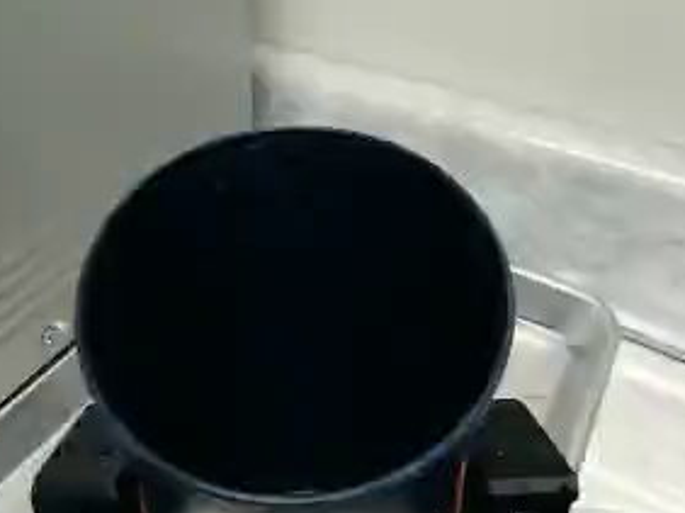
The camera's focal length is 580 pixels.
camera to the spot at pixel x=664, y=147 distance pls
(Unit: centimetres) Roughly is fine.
approx. 32 centimetres
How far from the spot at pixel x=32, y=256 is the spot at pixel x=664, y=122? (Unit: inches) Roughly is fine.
approx. 13 inches
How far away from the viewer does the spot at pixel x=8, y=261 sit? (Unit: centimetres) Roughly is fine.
approx. 24 centimetres
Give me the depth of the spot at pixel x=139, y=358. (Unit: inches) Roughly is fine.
approx. 5 inches
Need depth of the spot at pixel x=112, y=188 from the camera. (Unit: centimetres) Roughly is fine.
approx. 28 centimetres
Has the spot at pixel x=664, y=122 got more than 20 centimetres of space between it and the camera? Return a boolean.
true
